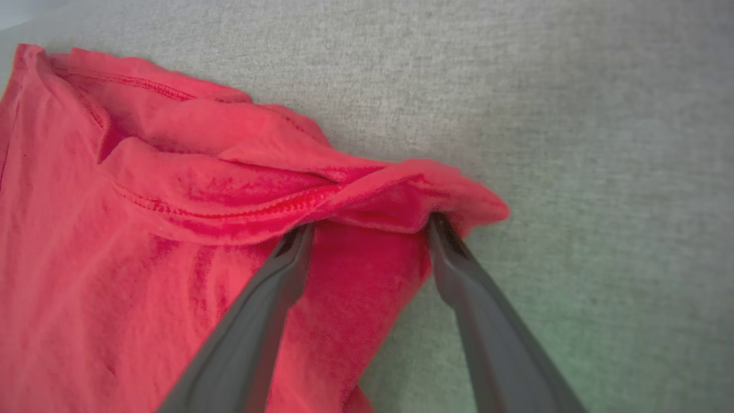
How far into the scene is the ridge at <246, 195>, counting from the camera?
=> 4 inches
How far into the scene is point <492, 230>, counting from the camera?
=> 4 inches
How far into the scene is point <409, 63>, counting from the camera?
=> 4 inches
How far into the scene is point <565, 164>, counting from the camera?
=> 4 inches
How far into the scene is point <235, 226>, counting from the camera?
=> 4 inches
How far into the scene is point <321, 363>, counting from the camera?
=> 4 inches
